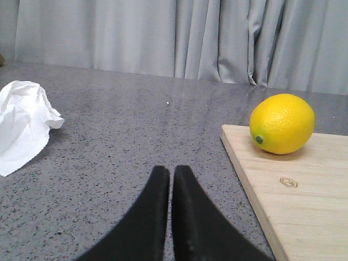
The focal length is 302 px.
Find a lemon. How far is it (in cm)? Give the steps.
Pixel: (281, 123)
Edge pixels: (250, 124), (315, 124)
Span in pixels = 315 − 250 = 65 px
Physical span ≈ 7.1 cm
Depth = focal length × physical span ÷ span in pixels = 302 × 7.1 ÷ 65 = 33.0 cm
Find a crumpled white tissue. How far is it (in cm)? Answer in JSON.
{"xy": [13, 124], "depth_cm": 34.2}
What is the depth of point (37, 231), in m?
0.230
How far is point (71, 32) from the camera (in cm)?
70.3
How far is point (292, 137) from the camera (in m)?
0.328
